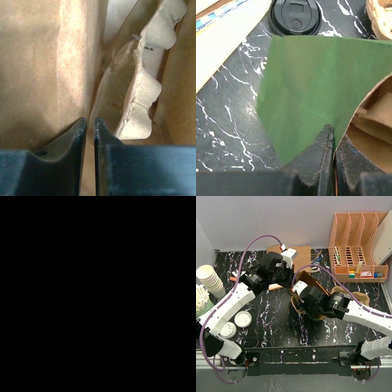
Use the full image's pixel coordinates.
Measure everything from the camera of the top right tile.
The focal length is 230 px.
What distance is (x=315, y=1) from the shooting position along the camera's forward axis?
0.430 meters

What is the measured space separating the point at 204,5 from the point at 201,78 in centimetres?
10.9

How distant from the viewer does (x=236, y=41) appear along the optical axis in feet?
1.348

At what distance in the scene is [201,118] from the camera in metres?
0.399

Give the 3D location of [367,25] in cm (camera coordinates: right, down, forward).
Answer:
(14.1, -13.9, 43.5)

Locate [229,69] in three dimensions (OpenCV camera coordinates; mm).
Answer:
(-102, -46, 410)

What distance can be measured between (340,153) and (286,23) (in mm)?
324

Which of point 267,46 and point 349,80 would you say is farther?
point 267,46

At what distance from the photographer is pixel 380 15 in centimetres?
37.1

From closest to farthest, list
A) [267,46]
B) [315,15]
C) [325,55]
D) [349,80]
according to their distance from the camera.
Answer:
[349,80]
[325,55]
[315,15]
[267,46]

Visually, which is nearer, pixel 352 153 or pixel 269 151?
pixel 352 153

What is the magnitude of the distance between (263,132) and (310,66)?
0.837 feet

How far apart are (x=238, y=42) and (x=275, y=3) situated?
8.9cm

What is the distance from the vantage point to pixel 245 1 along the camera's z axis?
39.8cm

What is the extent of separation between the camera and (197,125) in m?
0.398

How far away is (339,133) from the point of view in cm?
12.0

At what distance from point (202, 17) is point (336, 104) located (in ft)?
1.054

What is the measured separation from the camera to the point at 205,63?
403mm

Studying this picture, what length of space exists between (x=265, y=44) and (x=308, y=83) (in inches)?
10.49

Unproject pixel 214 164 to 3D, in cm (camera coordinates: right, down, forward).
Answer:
(-12.3, 10.6, 39.4)

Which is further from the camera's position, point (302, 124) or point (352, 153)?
point (302, 124)

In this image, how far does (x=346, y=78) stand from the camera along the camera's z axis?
0.125 m

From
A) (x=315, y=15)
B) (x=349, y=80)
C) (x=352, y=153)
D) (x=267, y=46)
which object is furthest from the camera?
(x=267, y=46)
